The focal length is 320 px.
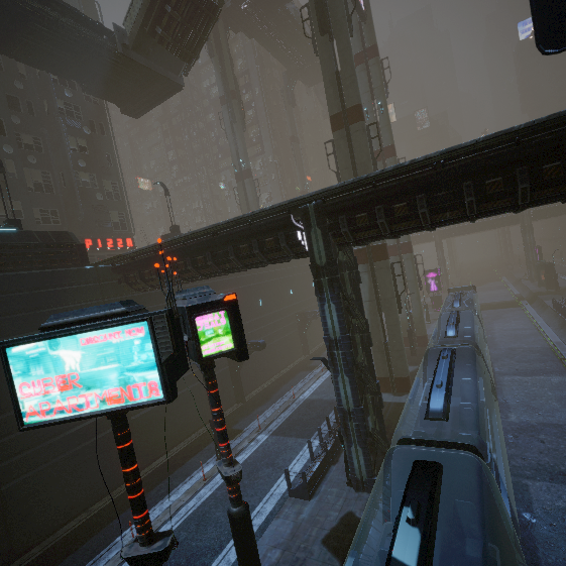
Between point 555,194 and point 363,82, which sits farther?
point 363,82

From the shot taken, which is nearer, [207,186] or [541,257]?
[541,257]

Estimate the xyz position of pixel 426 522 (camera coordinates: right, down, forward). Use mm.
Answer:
(2362, 3939, 5175)

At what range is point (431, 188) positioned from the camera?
10.3 meters

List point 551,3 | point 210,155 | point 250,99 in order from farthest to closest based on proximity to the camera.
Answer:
point 210,155, point 250,99, point 551,3

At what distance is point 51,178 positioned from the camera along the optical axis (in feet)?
90.9

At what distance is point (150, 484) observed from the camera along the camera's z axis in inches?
663

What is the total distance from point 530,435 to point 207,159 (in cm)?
6497

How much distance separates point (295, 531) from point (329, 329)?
7.65m

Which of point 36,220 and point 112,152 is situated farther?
point 112,152

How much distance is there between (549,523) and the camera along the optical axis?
11.3 m

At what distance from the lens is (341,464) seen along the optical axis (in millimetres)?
15295

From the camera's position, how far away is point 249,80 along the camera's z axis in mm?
58327

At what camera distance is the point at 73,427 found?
630 inches

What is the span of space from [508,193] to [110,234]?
104 feet

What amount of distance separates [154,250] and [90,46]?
15512mm

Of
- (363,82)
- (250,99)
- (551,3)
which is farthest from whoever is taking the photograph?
(250,99)

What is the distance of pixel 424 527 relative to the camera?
5075 millimetres

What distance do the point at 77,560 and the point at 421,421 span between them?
14.4m

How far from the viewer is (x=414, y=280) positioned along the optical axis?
30.2 metres

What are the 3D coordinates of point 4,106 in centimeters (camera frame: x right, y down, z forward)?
(-2032, -1287, 2429)

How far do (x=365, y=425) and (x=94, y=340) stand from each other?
10.9 meters

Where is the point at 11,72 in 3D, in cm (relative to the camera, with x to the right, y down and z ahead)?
(-2148, -1668, 2641)
